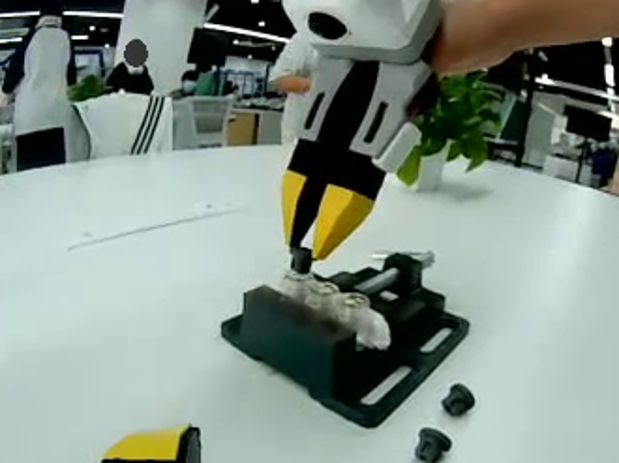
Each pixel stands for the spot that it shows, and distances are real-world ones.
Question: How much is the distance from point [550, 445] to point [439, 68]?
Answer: Around 24.7cm

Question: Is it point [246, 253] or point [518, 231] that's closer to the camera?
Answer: Point [246, 253]

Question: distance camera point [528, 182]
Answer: Around 126.4cm

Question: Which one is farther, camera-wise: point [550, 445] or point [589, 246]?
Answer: Point [589, 246]

